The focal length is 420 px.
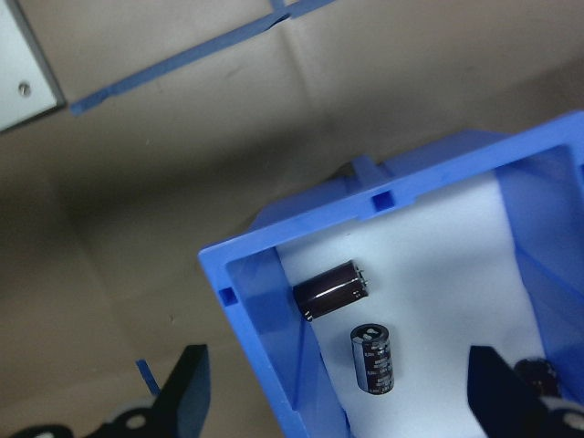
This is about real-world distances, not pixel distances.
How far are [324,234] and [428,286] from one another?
0.09 meters

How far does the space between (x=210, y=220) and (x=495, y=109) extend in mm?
241

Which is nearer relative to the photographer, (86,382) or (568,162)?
(568,162)

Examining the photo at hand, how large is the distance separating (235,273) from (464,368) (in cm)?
23.4

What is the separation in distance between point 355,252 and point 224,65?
0.18m

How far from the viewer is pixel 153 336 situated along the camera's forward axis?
388mm

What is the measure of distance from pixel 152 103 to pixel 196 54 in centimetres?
5.2

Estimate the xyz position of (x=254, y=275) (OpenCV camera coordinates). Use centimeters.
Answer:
(-2.5, 3.3, 25.1)

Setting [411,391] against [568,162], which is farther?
[411,391]

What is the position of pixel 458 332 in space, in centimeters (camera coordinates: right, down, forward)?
(13.1, 9.1, 34.1)

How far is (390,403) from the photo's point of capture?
365mm

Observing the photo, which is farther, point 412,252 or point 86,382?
point 86,382

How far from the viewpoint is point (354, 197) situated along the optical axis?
0.20 meters

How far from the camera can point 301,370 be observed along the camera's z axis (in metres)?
0.28

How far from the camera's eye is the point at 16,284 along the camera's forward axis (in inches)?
15.15

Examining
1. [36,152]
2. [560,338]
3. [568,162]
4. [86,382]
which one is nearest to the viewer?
[568,162]

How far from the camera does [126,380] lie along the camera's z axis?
1.320ft

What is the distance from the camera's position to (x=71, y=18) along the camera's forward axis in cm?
32.5

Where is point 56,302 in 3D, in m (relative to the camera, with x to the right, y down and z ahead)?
(-0.220, 0.076, 0.387)

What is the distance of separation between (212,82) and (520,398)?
0.29m

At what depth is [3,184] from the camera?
1.184 feet

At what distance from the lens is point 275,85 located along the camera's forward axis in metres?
0.33

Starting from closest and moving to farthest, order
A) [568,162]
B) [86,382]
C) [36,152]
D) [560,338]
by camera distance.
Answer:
[568,162] → [560,338] → [36,152] → [86,382]
